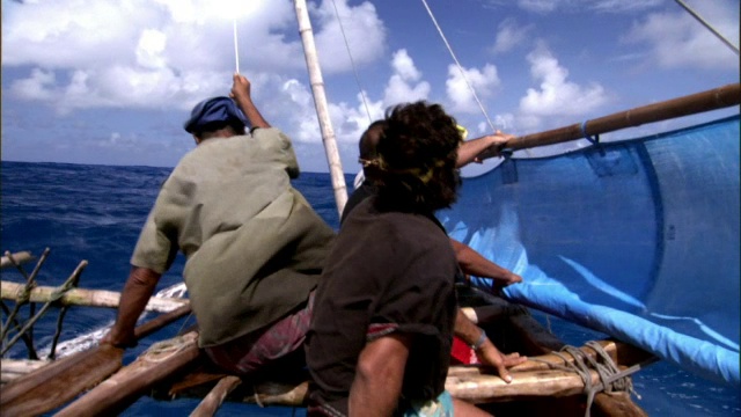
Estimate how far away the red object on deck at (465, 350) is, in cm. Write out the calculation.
Opposite edges: (456, 336), (456, 364)
True size ~ 18.4 cm
Size in pixels = 364 - 336 = 28 px
Focal length ~ 490 px
Distance = focal length * true size / size in pixels = 490 * 18.4 / 28 = 322.0 cm
